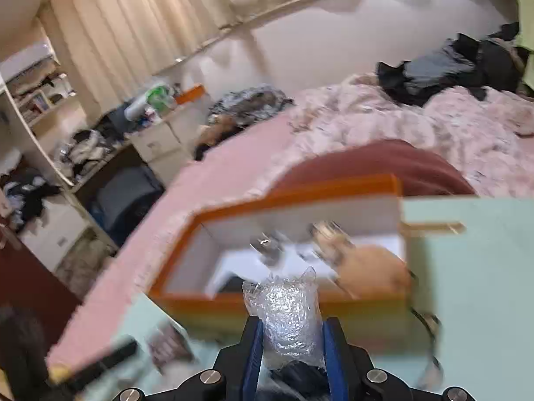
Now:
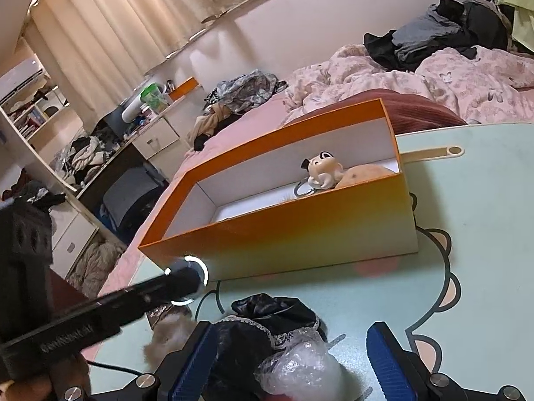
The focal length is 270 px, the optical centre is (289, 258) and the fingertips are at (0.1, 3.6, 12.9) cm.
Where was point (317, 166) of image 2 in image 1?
[325, 240]
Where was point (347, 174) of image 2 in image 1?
[353, 254]
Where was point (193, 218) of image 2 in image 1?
[196, 264]
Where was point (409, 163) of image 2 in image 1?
[411, 238]
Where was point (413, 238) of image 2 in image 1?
[408, 327]
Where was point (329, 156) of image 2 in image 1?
[337, 229]
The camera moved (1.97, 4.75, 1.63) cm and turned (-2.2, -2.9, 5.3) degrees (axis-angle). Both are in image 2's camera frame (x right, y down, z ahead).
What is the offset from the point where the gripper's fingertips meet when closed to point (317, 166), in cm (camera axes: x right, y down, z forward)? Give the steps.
In image 1: (325, 240)
Lens distortion: too large to triangulate
Estimated depth ≈ 22.5 cm
Right of the camera ≈ 2.5 cm
Down from the camera ≈ -8.0 cm
Offset = (right, down, depth) − fingertips = (2.5, -8.0, 22.5) − (0.1, 3.6, 12.9) = (2.4, -11.6, 9.6) cm
Would closing now pinch that exact spot? no
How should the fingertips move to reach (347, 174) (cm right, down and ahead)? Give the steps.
In image 1: (353, 254)
Lens distortion: small
With the camera's turn undone = (353, 254) rotated by (2.2, 2.9, -5.3) degrees = (367, 237)
Shift in y = 237 − 174 = 63 px
Pixels from centre = 237 − 258 = -21 px
Depth = (focal length × move down − pixels from centre × move ahead) / shift = (270 × 4.75 − (-21) × 1.63) / 63 = (1282.5 − (-34.23)) / 63 = 1316.73 / 63 = 20.9 cm
Right of the camera ≈ 4.7 cm
Down from the camera ≈ -6.8 cm
Offset = (right, down, depth) − fingertips = (4.7, -6.8, 20.9) − (0.1, 3.6, 12.9) = (4.6, -10.4, 8.0) cm
Would closing now pinch that exact spot? no
